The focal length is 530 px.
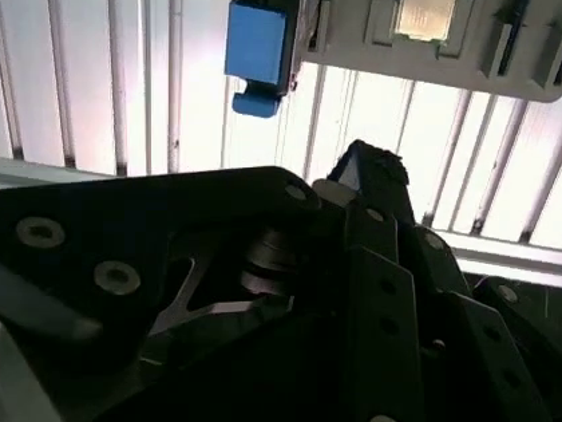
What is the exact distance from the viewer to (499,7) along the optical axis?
31.2 cm

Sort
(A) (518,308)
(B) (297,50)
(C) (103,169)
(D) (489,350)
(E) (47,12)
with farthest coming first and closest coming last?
(C) (103,169), (E) (47,12), (B) (297,50), (A) (518,308), (D) (489,350)

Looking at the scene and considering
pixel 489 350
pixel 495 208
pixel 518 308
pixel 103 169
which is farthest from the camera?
pixel 103 169

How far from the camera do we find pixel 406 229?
0.133 meters

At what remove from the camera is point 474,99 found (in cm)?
35.2

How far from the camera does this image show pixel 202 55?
0.364 meters

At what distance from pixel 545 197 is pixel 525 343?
0.315m

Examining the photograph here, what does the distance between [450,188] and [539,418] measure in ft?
1.080

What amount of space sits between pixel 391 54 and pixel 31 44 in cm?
24.4

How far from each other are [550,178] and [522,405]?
0.343m

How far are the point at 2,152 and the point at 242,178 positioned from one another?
37.4 centimetres

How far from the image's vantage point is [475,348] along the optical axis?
8.9 centimetres

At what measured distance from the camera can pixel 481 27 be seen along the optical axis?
318 mm

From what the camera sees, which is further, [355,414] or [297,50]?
[297,50]

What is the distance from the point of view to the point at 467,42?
31.7cm

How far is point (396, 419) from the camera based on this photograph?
6.8 cm

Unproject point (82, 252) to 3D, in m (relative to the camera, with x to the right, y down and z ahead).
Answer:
(-0.028, 0.006, 0.079)

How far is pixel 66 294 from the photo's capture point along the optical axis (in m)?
0.072

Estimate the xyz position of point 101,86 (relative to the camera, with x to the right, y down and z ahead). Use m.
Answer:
(-0.126, -0.088, 0.386)

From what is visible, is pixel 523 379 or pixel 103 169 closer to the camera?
pixel 523 379

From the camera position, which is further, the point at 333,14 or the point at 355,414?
the point at 333,14

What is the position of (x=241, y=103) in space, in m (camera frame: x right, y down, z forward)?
(-0.015, -0.040, 0.203)

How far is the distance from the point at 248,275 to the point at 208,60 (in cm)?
28.1
